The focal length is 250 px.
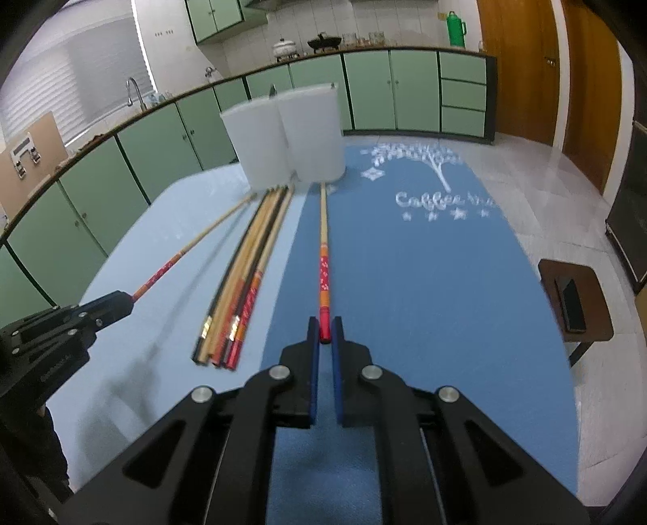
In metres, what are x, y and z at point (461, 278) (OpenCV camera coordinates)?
(0.109, 0.012, 0.176)

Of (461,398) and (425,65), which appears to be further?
(425,65)

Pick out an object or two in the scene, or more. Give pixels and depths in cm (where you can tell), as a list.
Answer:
- darker blue mat (425, 283): 18.0 cm
- holders (311, 133): 26.8 cm
- phone (574, 303)

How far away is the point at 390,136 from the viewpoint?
1804 millimetres

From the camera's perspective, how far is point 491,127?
55.63 inches

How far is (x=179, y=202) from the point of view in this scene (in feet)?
1.247

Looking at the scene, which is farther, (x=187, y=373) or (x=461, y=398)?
(x=187, y=373)

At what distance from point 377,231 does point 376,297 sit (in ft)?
0.249

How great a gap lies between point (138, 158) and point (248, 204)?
1.402m

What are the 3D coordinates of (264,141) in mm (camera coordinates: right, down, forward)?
(-77, -157, 283)

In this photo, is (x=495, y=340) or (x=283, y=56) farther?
(x=283, y=56)

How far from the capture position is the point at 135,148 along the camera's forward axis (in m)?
1.041

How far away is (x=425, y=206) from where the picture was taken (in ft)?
0.806

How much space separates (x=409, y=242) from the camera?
0.699 feet

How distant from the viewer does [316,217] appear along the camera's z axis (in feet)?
0.862

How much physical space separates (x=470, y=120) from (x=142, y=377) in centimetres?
222.8

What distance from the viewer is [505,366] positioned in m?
0.120

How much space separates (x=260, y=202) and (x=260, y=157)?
0.063 m
